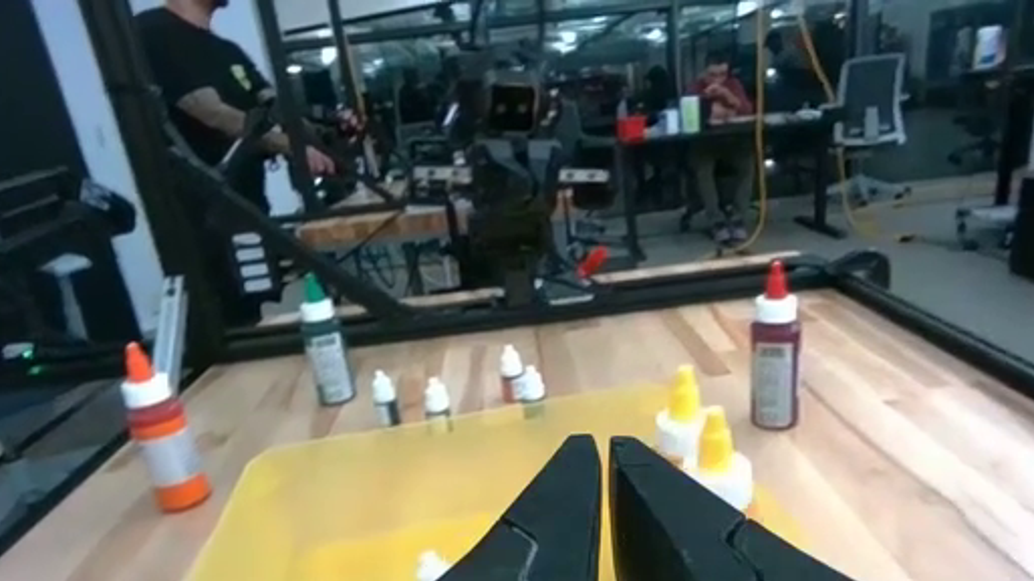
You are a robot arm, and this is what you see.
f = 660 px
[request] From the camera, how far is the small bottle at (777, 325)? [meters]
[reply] 0.452
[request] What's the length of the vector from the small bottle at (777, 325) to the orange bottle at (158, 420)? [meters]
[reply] 0.422
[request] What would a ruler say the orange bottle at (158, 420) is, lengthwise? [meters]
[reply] 0.119
